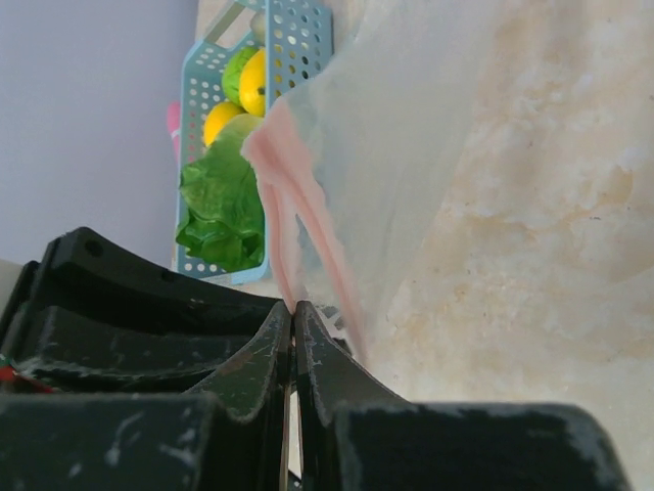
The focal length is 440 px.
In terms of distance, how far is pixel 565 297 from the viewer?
0.257 m

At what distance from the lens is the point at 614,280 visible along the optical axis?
0.783 feet

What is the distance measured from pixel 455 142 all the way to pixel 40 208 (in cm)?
66.4

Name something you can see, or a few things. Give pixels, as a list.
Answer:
- zipper (283, 188)

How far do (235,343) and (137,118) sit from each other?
71.8cm

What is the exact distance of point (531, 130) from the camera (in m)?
0.281

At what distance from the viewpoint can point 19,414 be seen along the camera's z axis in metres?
0.031

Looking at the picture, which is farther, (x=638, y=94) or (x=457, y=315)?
(x=457, y=315)

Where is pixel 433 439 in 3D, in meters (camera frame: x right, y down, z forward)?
(0.008, 0.014, 0.032)

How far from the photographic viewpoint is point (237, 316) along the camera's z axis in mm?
189

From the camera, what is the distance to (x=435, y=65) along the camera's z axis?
34.4cm

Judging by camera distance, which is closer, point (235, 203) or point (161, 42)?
point (235, 203)

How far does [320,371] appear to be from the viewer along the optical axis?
89mm

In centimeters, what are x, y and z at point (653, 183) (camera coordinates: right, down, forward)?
(16.5, -3.1, 22.9)

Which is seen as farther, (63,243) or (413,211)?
(413,211)

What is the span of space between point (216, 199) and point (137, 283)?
202mm

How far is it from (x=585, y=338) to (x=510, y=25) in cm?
20.5

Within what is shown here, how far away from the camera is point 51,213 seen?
27.48 inches
